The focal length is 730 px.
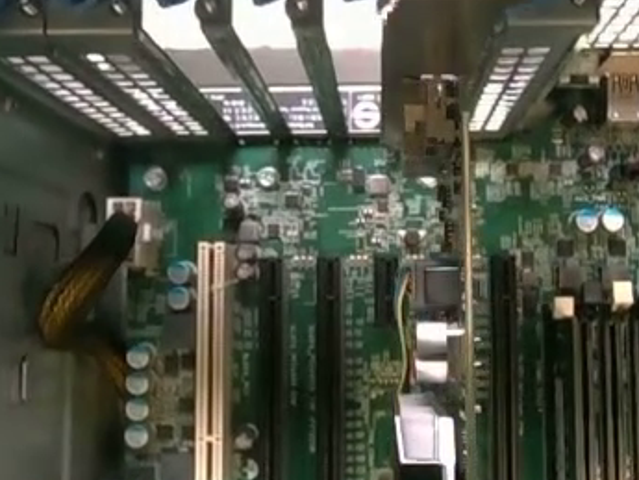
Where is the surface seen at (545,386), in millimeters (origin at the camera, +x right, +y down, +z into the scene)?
(81, 52, 254)

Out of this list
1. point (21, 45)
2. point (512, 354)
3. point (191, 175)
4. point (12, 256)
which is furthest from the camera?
point (191, 175)

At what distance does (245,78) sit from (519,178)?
113mm

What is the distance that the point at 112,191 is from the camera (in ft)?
0.905

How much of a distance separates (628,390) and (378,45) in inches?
6.13

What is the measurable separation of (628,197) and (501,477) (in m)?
0.110

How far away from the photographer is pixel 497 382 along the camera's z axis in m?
0.253

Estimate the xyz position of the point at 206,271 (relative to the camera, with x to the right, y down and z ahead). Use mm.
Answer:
(-39, 11, 256)

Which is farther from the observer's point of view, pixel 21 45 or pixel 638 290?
pixel 638 290

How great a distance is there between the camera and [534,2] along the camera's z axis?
6.20 inches

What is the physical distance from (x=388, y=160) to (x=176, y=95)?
3.34 inches

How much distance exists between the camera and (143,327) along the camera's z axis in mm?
269

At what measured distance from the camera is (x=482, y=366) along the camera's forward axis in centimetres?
25.5

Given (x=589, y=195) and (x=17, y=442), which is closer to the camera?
(x=17, y=442)

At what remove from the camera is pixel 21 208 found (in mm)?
215

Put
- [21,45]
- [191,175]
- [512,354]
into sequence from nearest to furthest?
[21,45]
[512,354]
[191,175]

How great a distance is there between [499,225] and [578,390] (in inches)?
2.54

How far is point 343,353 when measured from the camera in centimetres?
26.2

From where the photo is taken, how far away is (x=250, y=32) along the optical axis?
17.2cm

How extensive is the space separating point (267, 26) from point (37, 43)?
53 millimetres

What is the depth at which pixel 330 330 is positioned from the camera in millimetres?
259

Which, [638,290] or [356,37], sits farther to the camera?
[638,290]

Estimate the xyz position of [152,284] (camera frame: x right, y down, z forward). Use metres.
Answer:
(-0.060, 0.016, 0.271)
